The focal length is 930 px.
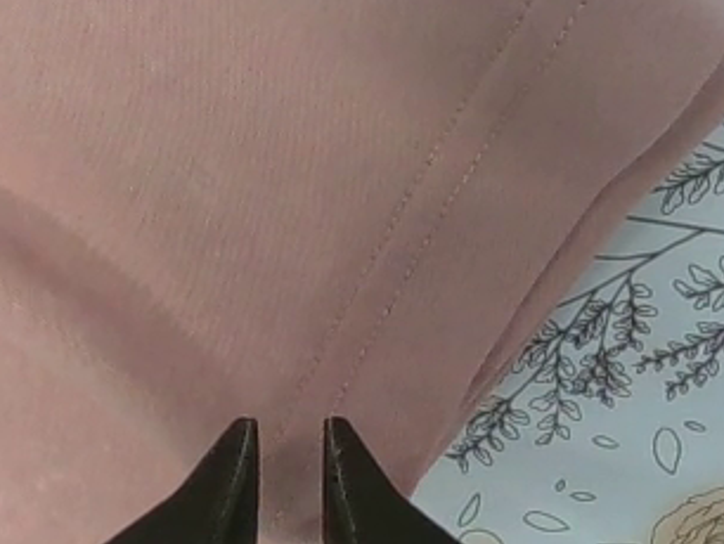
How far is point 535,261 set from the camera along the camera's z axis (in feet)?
0.513

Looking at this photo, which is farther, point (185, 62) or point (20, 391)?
point (20, 391)

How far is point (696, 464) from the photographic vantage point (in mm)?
177

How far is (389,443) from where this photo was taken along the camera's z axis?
6.71 inches

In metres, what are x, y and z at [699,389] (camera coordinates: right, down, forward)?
(0.061, 0.021, 0.172)

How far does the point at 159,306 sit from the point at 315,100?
4.8cm

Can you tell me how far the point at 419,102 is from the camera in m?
0.151

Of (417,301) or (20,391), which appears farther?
(20,391)

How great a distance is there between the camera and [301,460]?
6.87 inches

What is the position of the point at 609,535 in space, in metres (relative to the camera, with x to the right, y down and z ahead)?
(0.049, 0.052, 0.185)

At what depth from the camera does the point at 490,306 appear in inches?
6.29

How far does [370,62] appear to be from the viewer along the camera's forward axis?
150mm

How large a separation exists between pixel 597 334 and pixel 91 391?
9.7 cm

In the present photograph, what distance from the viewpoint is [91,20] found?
0.505 feet

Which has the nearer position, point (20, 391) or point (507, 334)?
point (507, 334)

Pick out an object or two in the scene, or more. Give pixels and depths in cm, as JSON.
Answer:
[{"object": "stitched hem", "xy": [486, 143], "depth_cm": 15.0}]

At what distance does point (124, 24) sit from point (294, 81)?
3.0 cm
